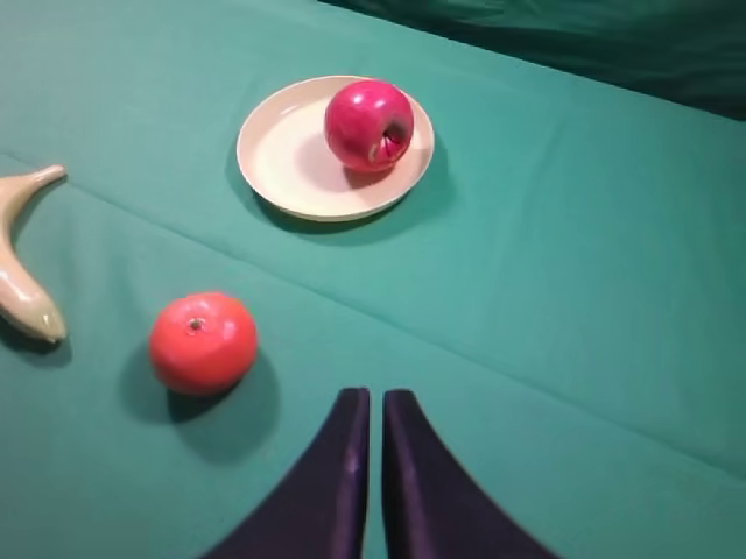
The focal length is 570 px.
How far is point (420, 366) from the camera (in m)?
0.441
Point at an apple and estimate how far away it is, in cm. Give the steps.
Pixel: (367, 125)
Edges: (369, 79), (369, 172)
Apparent size = 172 - 79 = 93 px
True size ~ 7.8 cm
Distance = focal length * true size / apparent size = 570 * 7.8 / 93 = 47.8 cm
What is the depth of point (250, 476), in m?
0.397
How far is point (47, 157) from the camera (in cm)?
56.7
